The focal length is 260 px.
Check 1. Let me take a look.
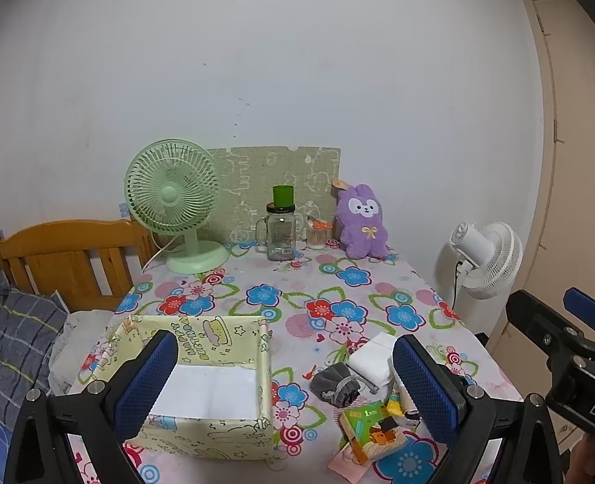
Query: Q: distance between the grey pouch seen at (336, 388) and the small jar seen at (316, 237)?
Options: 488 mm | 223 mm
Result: 488 mm
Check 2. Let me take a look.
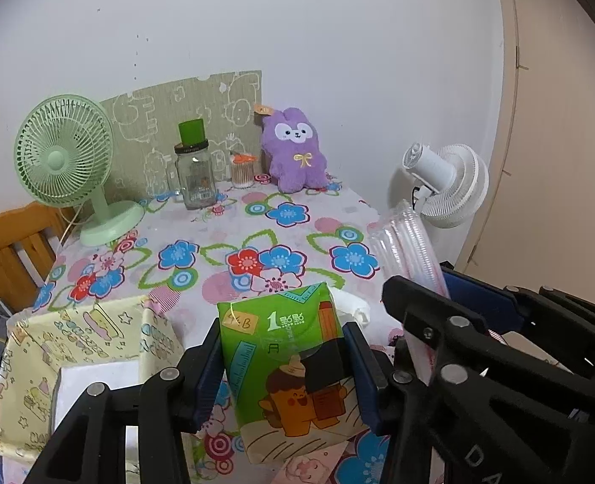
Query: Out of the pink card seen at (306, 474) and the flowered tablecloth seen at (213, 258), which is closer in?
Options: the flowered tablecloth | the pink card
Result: the pink card
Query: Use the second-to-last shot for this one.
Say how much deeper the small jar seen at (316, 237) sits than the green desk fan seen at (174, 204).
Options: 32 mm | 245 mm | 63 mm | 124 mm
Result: 245 mm
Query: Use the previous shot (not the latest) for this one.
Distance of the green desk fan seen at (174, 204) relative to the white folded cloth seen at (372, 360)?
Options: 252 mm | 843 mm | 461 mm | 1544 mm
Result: 461 mm
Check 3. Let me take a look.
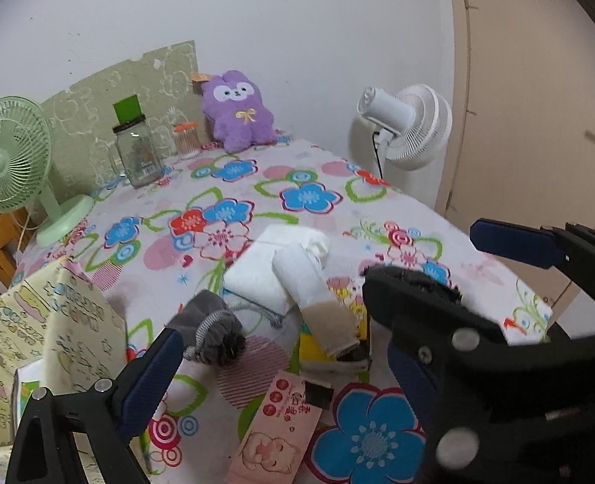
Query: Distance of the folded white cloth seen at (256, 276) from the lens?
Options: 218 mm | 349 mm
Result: 218 mm
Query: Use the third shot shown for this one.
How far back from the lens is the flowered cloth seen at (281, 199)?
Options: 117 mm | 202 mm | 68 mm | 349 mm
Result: 349 mm
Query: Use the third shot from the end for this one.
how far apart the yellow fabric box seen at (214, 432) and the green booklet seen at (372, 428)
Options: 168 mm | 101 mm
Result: 168 mm
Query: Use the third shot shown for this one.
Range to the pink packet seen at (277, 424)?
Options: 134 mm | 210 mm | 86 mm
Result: 134 mm
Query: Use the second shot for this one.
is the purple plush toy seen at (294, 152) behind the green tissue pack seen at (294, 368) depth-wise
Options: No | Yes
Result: Yes
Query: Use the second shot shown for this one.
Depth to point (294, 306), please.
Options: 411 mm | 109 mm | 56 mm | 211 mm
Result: 109 mm
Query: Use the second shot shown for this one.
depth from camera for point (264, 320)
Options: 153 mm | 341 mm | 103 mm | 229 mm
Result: 103 mm
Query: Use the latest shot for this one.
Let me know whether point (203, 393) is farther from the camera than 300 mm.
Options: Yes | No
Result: No
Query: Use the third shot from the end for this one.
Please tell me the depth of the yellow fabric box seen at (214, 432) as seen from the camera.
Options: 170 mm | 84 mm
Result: 170 mm
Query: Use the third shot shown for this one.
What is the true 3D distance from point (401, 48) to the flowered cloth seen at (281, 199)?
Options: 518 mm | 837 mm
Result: 837 mm
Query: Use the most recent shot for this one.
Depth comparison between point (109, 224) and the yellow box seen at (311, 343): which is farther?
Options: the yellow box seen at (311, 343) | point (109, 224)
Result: point (109, 224)
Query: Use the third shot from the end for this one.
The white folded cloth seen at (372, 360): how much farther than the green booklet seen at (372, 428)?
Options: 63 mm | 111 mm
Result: 111 mm
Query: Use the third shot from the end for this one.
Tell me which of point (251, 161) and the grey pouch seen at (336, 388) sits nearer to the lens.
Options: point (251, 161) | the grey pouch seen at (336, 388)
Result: the grey pouch seen at (336, 388)
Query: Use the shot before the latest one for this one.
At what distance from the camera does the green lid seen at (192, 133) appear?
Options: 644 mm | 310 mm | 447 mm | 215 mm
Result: 447 mm
